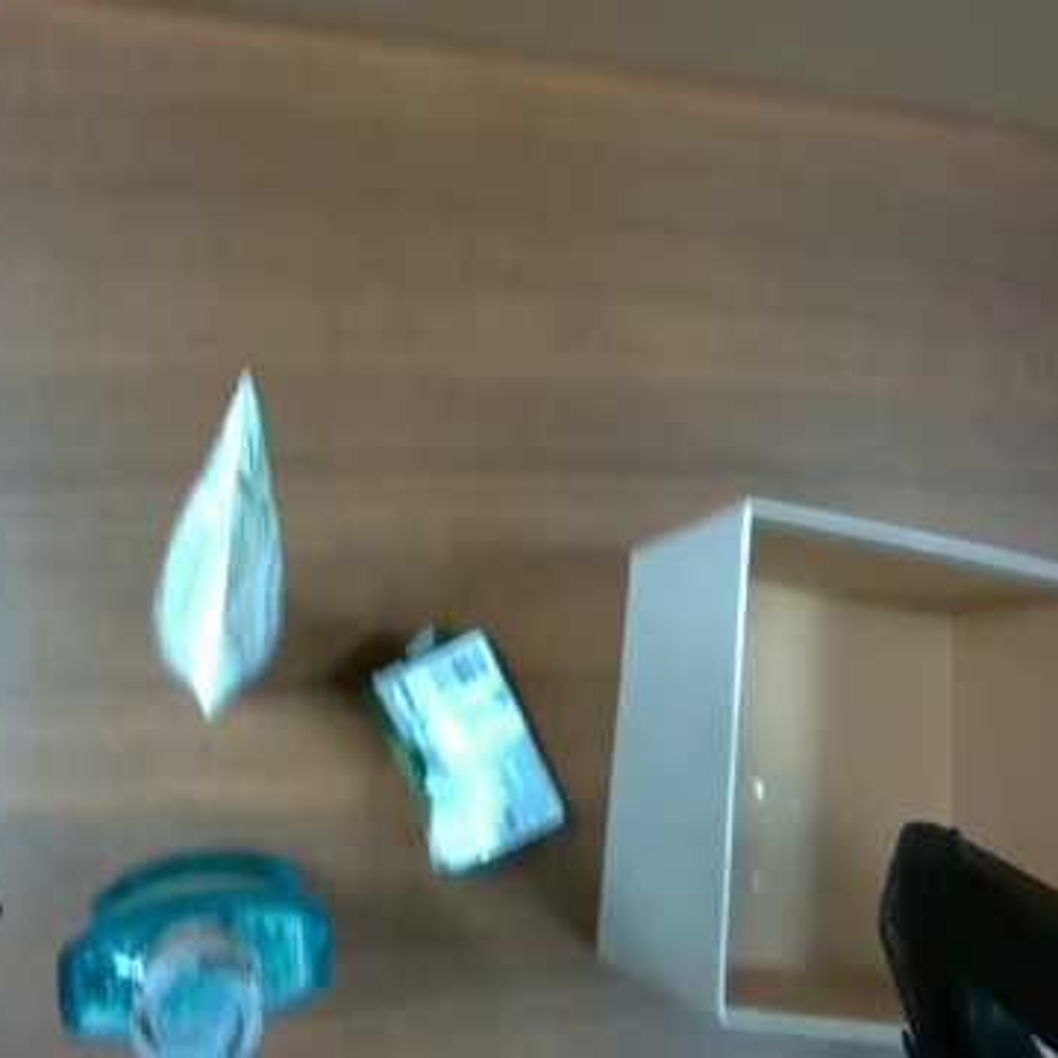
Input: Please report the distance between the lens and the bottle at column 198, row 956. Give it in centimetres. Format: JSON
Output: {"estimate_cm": 22.7}
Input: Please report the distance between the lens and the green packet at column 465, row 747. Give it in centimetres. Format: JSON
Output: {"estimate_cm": 39.4}
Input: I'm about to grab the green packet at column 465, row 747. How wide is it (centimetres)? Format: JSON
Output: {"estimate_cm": 5.3}
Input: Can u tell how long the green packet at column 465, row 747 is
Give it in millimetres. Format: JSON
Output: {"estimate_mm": 93}
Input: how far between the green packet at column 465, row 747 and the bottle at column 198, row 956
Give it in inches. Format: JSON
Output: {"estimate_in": 7.1}
